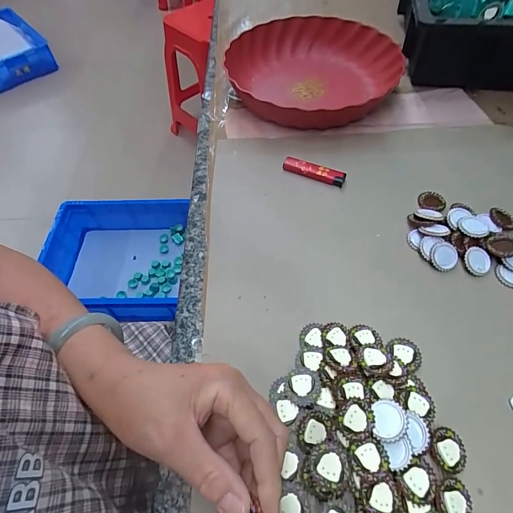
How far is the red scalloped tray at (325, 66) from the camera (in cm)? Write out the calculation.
Edge pixels: (224, 69), (405, 69)
Physical span ≈ 26.0 cm
Span in pixels = 405 − 224 = 181 px
Focal length ≈ 340 px
Distance from the camera = focal length × physical span ÷ span in pixels = 340 × 26.0 ÷ 181 = 48.8 cm
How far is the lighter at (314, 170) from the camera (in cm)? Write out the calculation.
Edge pixels: (283, 162), (345, 180)
Physical span ≈ 7.6 cm
Span in pixels = √((345 − 283)² + (180 − 162)²) = 65 px
Distance from the camera = focal length × physical span ÷ span in pixels = 340 × 7.6 ÷ 65 = 39.8 cm
